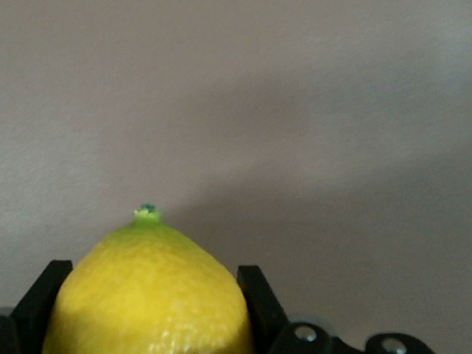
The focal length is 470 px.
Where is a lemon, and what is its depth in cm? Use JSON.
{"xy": [150, 325], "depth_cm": 11.1}
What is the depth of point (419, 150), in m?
0.229
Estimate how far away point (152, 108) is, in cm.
23.1
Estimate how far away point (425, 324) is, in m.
0.223
